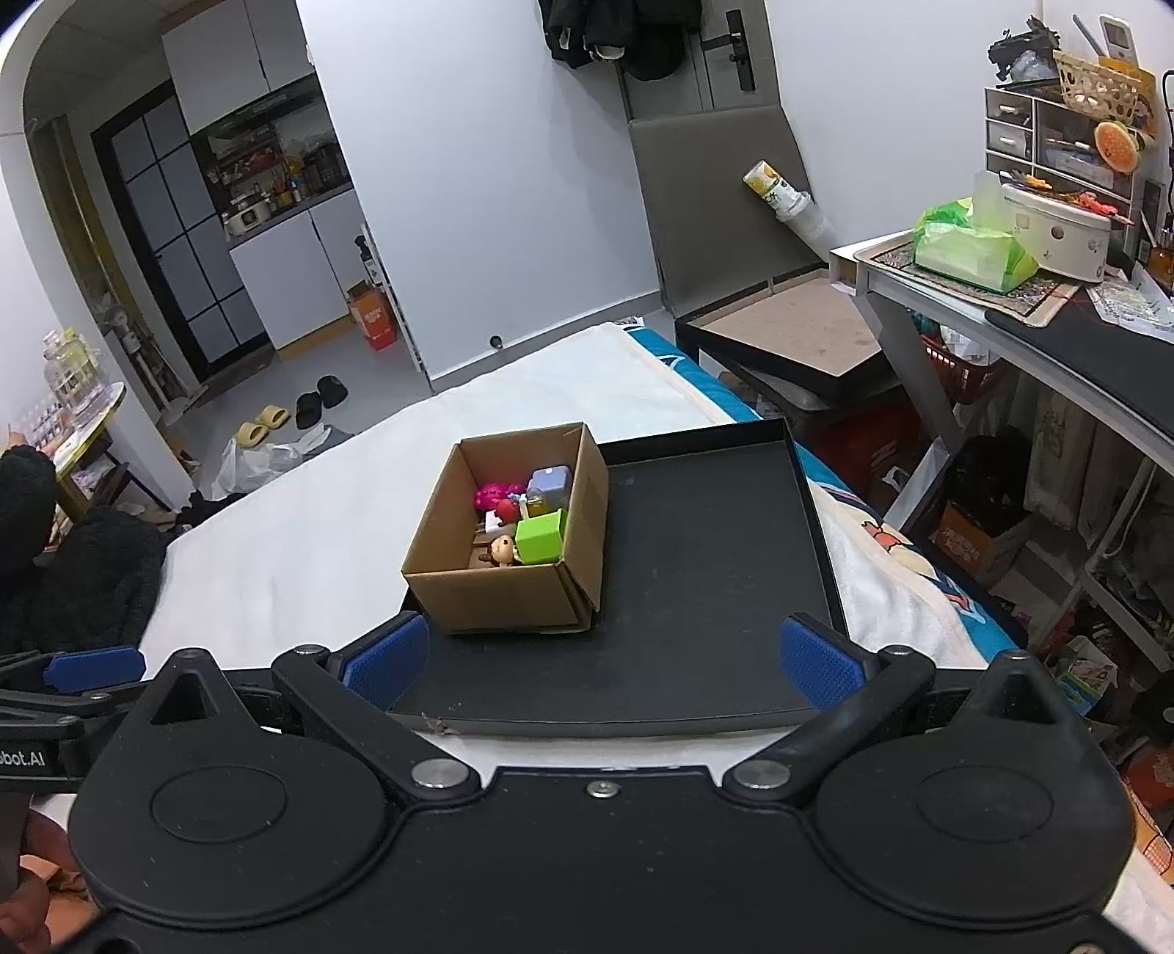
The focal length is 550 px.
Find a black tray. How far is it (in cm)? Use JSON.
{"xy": [715, 548], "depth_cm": 50.9}
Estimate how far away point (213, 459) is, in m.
1.93
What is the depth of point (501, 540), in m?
0.53
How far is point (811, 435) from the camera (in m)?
0.71
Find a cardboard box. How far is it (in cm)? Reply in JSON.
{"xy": [467, 597], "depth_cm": 44.2}
